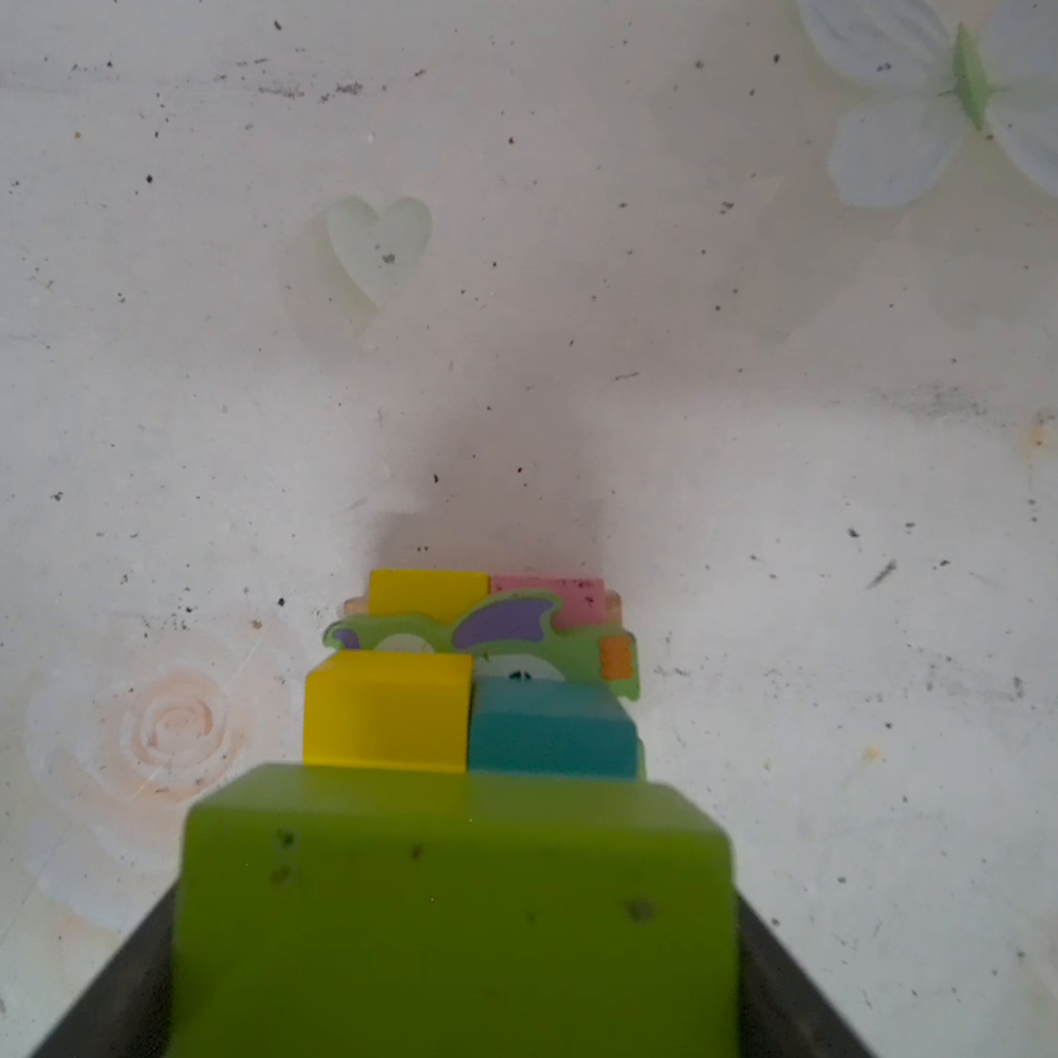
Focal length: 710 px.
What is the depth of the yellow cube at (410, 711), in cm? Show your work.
True size ≈ 3.0 cm
Edge pixels: (305, 706), (468, 714)
Size in the image = √((468 − 305)² + (714 − 706)²) = 163 px
Distance from the camera = focal length × true size / size in the image = 710 × 3.0 / 163 = 13.1 cm
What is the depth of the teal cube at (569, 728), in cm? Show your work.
True size ≈ 2.9 cm
Edge pixels: (470, 723), (636, 732)
Size in the image = √((636 − 470)² + (732 − 723)²) = 166 px
Distance from the camera = focal length × true size / size in the image = 710 × 2.9 / 166 = 12.4 cm
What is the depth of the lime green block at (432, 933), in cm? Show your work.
True size ≈ 6.0 cm
Edge pixels: (174, 933), (735, 933)
Size in the image = 735 − 174 = 561 px
Distance from the camera = focal length × true size / size in the image = 710 × 6.0 / 561 = 7.6 cm
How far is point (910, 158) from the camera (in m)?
0.218
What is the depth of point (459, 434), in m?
0.222
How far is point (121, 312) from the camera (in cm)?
22.9
